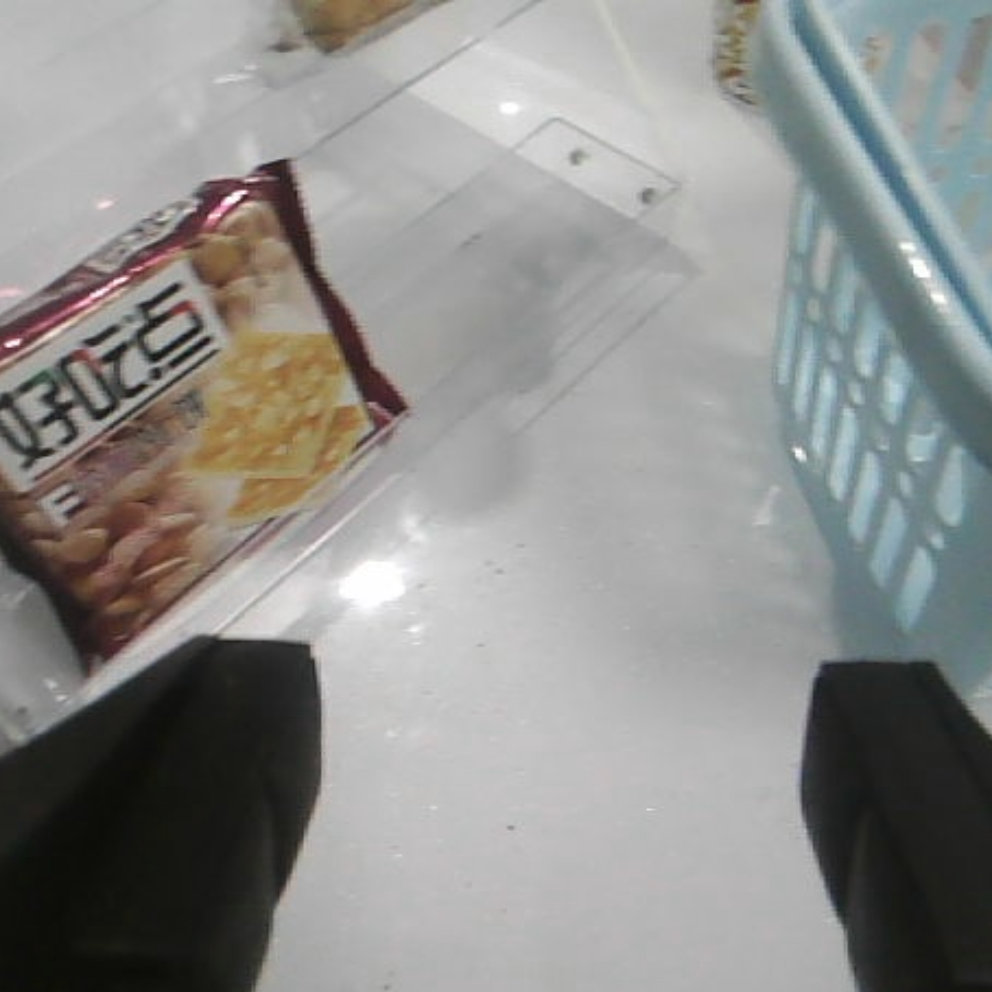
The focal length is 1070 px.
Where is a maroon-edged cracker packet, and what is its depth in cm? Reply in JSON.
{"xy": [186, 392], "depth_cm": 35.3}
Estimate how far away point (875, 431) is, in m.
0.34
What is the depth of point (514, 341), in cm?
48.4
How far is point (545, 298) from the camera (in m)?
0.50
